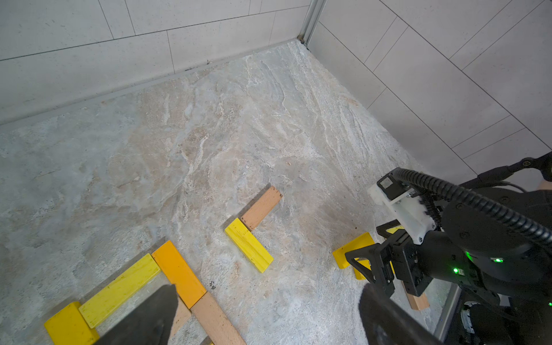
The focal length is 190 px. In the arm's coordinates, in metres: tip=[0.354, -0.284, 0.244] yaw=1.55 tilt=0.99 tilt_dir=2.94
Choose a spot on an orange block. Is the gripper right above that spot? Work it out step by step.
Orange block: pixel (190, 290)
Going straight down, the gripper lands at: (228, 292)
Gap right in the picture ≈ -0.052 m
Gap up in the picture ≈ 0.003 m
Picture right, in the arm's axes = (cos(yaw), sin(yaw)) = (cos(1.55), sin(1.55)) = (0.021, 1.000)
Picture up, in the arm's axes = (-sin(yaw), cos(yaw)) = (-1.000, 0.021)
Move = gap right * picture right + gap up * picture up = -0.052 * (0.021, 1.000) + 0.003 * (-1.000, 0.021) = (-0.004, -0.052) m
Target = tip + move = (0.354, -0.284) + (-0.004, -0.052) = (0.350, -0.336) m
Length of the move = sqrt((-0.004)^2 + (-0.052)^2) = 0.052 m
Lined up (within 0.02 m)? 0.052 >= 0.02, so no
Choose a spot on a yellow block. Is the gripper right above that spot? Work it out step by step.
Yellow block: pixel (236, 230)
Going straight down, the gripper lands at: (228, 292)
Gap right in the picture ≈ 0.005 m
Gap up in the picture ≈ 0.084 m
Picture right, in the arm's axes = (cos(yaw), sin(yaw)) = (cos(1.55), sin(1.55)) = (0.021, 1.000)
Picture up, in the arm's axes = (-sin(yaw), cos(yaw)) = (-1.000, 0.021)
Move = gap right * picture right + gap up * picture up = 0.005 * (0.021, 1.000) + 0.084 * (-1.000, 0.021) = (-0.084, 0.007) m
Target = tip + move = (0.354, -0.284) + (-0.084, 0.007) = (0.270, -0.277) m
Length of the move = sqrt((-0.084)^2 + 0.007^2) = 0.084 m
Lined up (within 0.02 m)? 0.084 >= 0.02, so no
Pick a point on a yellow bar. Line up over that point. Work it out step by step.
Yellow bar: pixel (67, 328)
Going straight down, the gripper lands at: (228, 292)
Gap right in the picture ≈ -0.181 m
Gap up in the picture ≈ -0.035 m
Picture right, in the arm's axes = (cos(yaw), sin(yaw)) = (cos(1.55), sin(1.55)) = (0.021, 1.000)
Picture up, in the arm's axes = (-sin(yaw), cos(yaw)) = (-1.000, 0.021)
Move = gap right * picture right + gap up * picture up = -0.181 * (0.021, 1.000) + (-0.035) * (-1.000, 0.021) = (0.031, -0.182) m
Target = tip + move = (0.354, -0.284) + (0.031, -0.182) = (0.385, -0.466) m
Length of the move = sqrt(0.031^2 + (-0.182)^2) = 0.185 m
Lined up before the move (within 0.02 m)? 0.185 >= 0.02, so no
